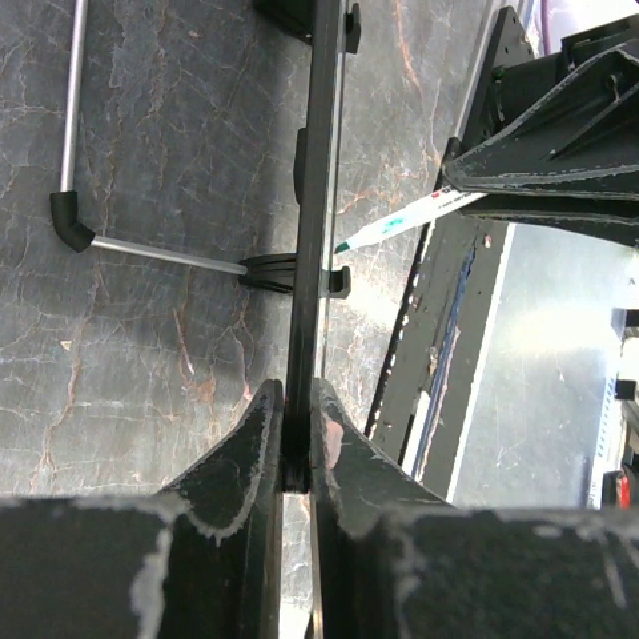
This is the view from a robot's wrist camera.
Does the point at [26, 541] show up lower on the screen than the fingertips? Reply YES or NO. YES
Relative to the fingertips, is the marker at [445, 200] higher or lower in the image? higher
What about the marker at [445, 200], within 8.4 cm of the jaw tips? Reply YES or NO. NO
